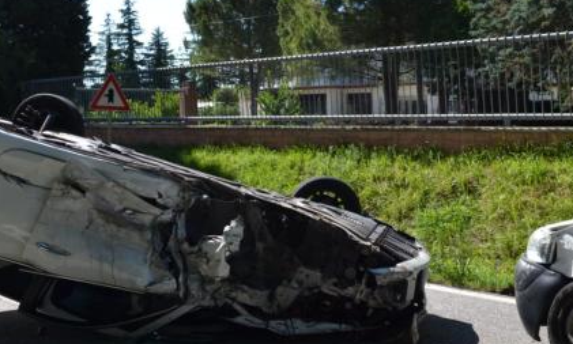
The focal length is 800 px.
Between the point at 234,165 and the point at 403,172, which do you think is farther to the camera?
the point at 234,165

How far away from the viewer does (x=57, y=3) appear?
95.8ft

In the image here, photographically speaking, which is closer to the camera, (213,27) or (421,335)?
(421,335)

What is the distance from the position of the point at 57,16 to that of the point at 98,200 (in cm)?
2557

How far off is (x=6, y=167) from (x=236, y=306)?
177cm

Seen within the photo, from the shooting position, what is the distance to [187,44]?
58.9 m

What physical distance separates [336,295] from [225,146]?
34.2 feet

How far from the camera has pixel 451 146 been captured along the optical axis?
11.7 metres

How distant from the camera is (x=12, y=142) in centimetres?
527

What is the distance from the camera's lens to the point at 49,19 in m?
29.0

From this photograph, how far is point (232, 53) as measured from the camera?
184 feet

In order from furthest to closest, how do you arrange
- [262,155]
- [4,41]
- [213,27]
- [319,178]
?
[213,27] > [4,41] > [262,155] > [319,178]

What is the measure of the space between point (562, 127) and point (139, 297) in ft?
24.5

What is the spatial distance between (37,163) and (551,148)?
7.50 m

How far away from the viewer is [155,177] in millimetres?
5306

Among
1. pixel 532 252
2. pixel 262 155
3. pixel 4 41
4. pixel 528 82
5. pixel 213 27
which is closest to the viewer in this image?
pixel 532 252

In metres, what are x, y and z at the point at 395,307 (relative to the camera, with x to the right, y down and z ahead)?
(0.76, 0.95, 5.49)

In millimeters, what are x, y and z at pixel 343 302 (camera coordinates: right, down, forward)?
(399, 911, 5521)

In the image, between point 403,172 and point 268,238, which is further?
point 403,172

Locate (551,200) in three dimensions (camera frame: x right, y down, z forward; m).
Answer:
(3.15, 0.34, 9.38)

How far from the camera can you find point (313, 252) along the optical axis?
217 inches

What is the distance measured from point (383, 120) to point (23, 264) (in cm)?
874

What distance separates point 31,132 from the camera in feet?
19.2
